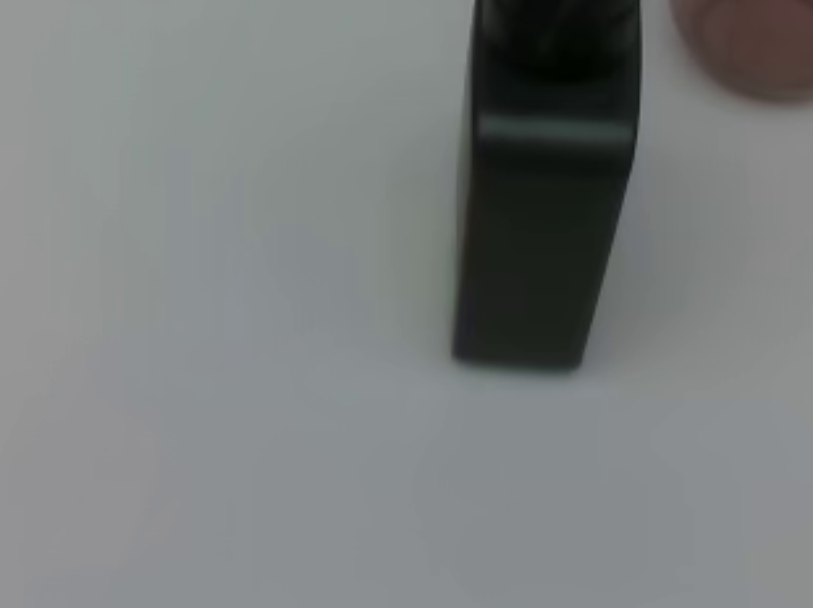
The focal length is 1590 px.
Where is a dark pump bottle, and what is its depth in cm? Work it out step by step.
Pixel: (554, 38)
Opposite edges: (468, 107), (638, 121)
Size in pixels = √((638 - 468)² + (121 - 107)²) = 171 px
Real size ≈ 3.4 cm
Distance = focal length × real size / size in pixels = 1590 × 3.4 / 171 = 31.6 cm
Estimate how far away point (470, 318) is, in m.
0.37
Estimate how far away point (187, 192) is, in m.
0.41
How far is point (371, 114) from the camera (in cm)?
43.1
